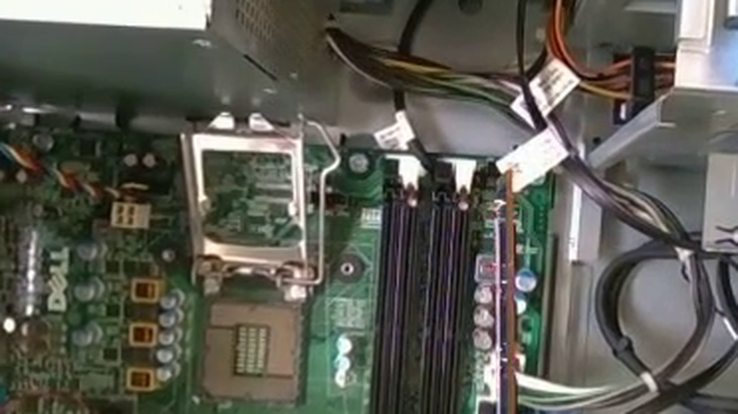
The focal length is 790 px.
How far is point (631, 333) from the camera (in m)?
0.334
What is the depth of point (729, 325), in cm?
31.8
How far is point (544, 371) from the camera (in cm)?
33.2
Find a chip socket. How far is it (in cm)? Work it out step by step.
Position in the image: (250, 363)
Opposite edges: (206, 348), (301, 354)
Span in the image = sqrt((301 - 206)^2 + (354 - 348)^2) = 95 px
Actual span: about 4.0 cm
Depth = focal length * actual span / span in the image = 790 * 4.0 / 95 = 33.3 cm
